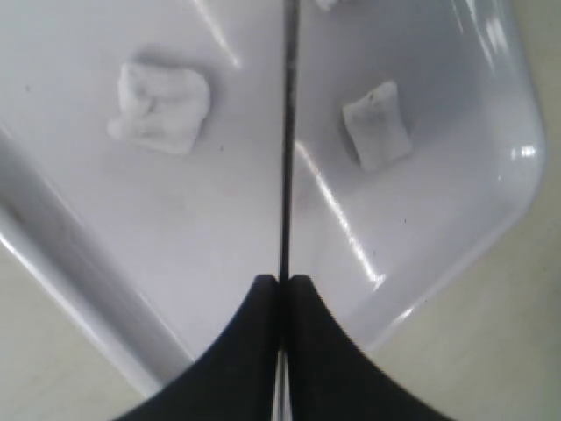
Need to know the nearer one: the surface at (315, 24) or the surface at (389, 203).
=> the surface at (315, 24)
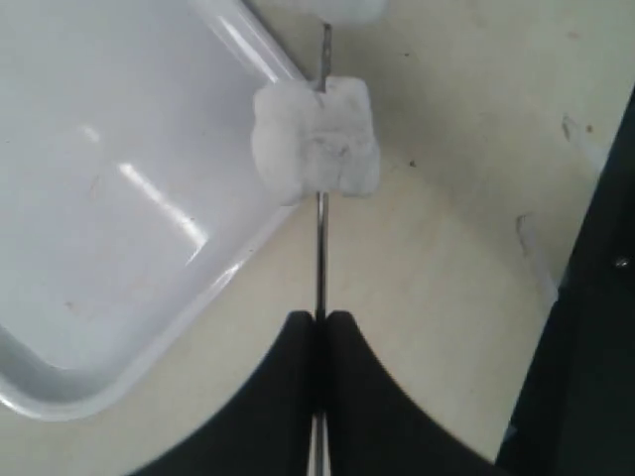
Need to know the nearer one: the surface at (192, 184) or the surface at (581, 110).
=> the surface at (192, 184)
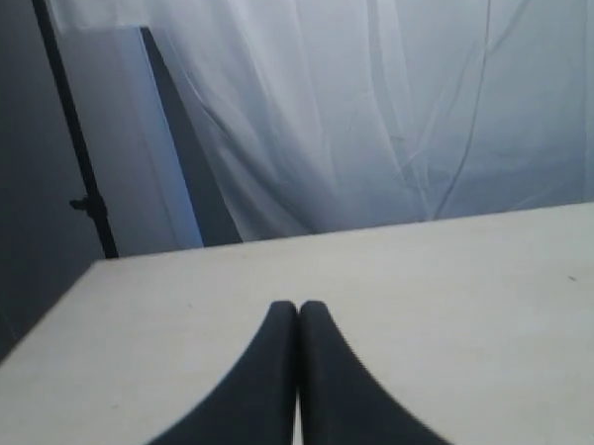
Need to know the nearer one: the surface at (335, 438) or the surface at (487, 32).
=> the surface at (335, 438)
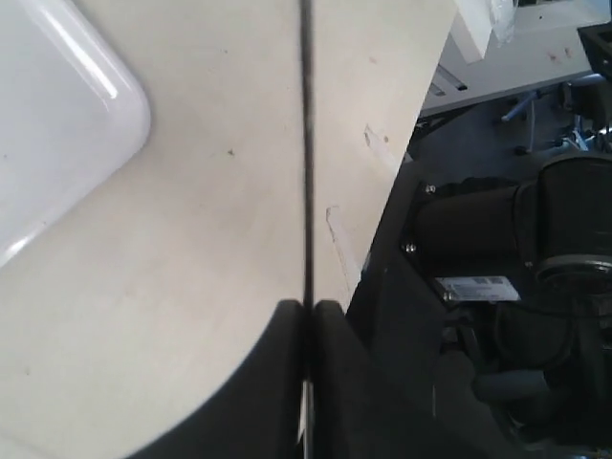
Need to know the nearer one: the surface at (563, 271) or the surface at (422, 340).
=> the surface at (563, 271)
